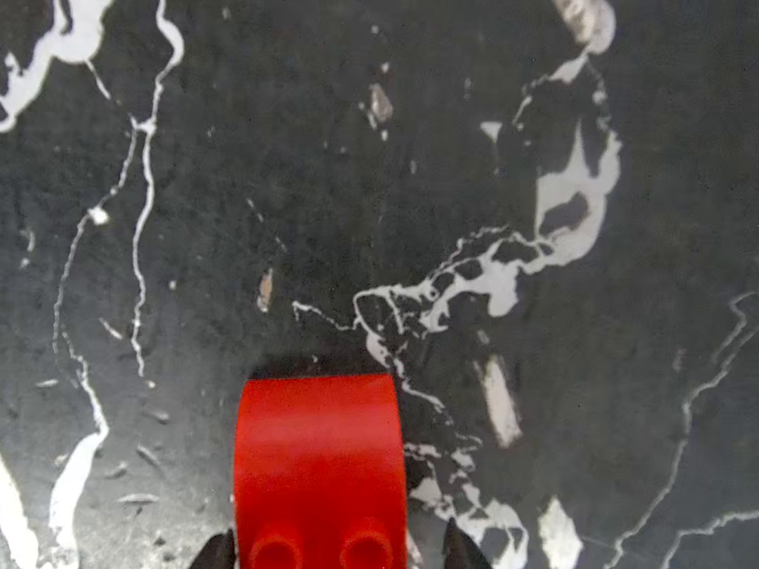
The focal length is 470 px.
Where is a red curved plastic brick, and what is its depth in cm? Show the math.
Position in the image: (317, 476)
Endpoints: (236, 529), (405, 520)
Apparent size = sqrt((405 - 236)^2 + (529 - 520)^2) = 169 px
Real size: about 3.1 cm
Distance from the camera = focal length * real size / apparent size = 470 * 3.1 / 169 = 8.6 cm
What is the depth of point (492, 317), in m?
0.10
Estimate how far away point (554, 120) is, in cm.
9.8
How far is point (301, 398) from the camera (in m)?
0.09
